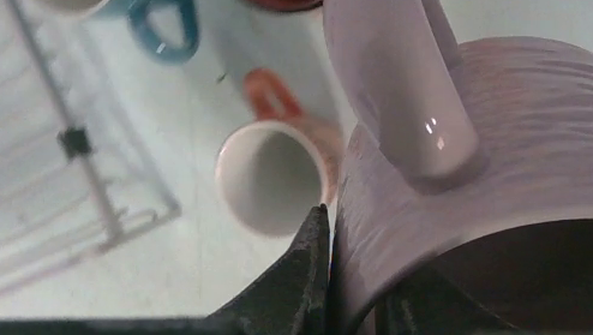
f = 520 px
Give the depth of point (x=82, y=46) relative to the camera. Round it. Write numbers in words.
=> forty-three centimetres
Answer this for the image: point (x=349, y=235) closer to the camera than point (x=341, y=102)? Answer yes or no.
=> yes
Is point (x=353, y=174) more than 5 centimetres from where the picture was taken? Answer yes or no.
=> yes
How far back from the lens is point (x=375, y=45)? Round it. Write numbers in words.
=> nine centimetres
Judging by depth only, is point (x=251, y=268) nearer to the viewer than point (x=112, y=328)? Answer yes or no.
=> no
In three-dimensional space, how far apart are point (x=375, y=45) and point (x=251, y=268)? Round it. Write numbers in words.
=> thirty-five centimetres
